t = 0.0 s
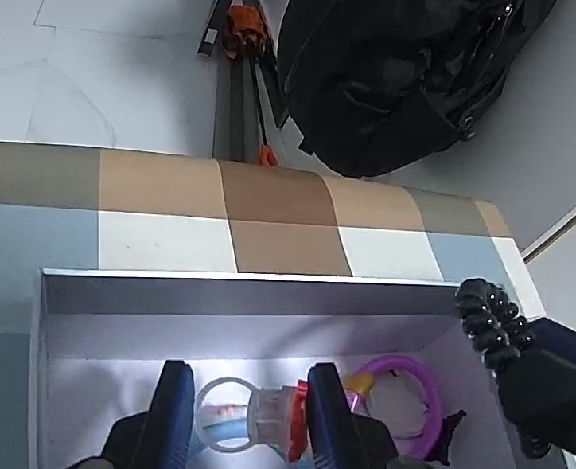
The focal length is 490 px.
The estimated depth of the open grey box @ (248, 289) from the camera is 150 millimetres.
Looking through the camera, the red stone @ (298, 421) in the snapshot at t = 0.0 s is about 112 millimetres away.
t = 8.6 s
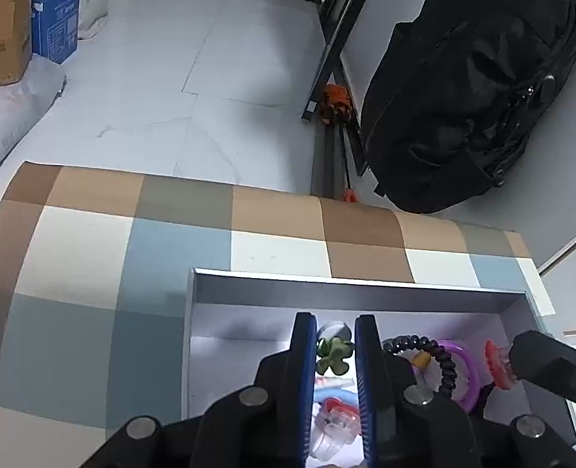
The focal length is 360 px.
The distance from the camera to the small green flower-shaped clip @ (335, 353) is 114 millimetres.
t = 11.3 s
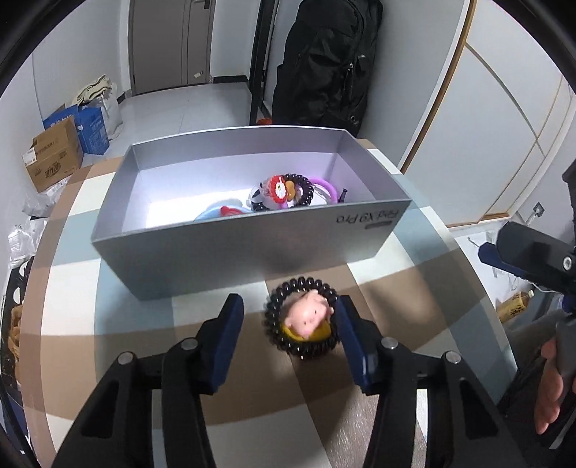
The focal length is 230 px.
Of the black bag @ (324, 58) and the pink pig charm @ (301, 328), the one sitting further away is the black bag.
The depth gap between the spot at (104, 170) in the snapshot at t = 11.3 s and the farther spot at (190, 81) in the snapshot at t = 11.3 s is 1555 millimetres.
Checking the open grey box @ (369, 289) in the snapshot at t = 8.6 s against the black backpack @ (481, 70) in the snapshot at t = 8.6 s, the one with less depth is the open grey box.
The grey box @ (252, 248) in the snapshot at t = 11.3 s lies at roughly 114 millimetres from the camera.
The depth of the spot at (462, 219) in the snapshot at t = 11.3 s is 729 millimetres.
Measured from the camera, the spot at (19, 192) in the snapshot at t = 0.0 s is 198 millimetres away.
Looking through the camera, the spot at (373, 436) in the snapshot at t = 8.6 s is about 66 millimetres away.
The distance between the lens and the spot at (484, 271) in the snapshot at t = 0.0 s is 297 millimetres.
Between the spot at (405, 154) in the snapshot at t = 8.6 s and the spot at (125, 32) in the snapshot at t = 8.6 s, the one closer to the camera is the spot at (405, 154) in the snapshot at t = 8.6 s.
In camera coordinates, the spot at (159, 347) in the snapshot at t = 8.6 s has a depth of 169 millimetres.
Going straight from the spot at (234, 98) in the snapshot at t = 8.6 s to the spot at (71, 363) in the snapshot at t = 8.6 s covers 1048 millimetres.
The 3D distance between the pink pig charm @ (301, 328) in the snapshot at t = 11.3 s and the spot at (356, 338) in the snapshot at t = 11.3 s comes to 40 millimetres.
